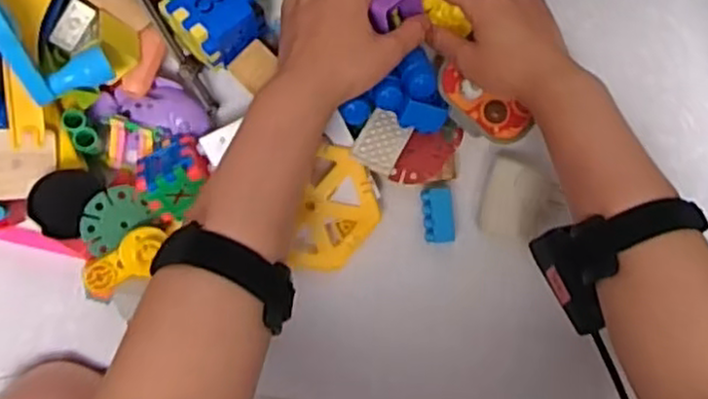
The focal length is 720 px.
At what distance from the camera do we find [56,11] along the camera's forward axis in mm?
476

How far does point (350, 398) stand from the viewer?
1.725 feet

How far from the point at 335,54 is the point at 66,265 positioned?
24.9 cm

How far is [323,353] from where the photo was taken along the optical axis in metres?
0.523

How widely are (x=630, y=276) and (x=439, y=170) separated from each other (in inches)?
6.41

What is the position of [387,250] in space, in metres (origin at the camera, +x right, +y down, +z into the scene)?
(0.026, 0.037, 0.525)

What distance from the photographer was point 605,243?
1.299 feet

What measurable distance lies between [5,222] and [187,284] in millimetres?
204

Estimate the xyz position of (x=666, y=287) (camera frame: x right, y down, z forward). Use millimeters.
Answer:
(167, 47, 369)

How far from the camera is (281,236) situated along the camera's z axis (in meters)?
0.407

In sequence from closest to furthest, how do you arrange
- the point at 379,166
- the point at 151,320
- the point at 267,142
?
1. the point at 151,320
2. the point at 267,142
3. the point at 379,166

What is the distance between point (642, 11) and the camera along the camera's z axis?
20.66 inches

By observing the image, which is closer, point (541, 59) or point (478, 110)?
point (541, 59)

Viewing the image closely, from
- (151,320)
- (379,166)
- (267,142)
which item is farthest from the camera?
(379,166)

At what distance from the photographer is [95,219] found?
1.624 feet

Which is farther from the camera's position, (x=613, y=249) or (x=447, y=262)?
(x=447, y=262)

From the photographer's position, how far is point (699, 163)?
529 mm

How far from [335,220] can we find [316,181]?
0.033m

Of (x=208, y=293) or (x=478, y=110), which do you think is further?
(x=478, y=110)

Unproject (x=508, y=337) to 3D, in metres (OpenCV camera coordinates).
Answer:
(0.116, 0.102, 0.526)

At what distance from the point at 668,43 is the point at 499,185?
0.580ft

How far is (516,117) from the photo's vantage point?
504 mm

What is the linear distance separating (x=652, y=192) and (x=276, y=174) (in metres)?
0.217
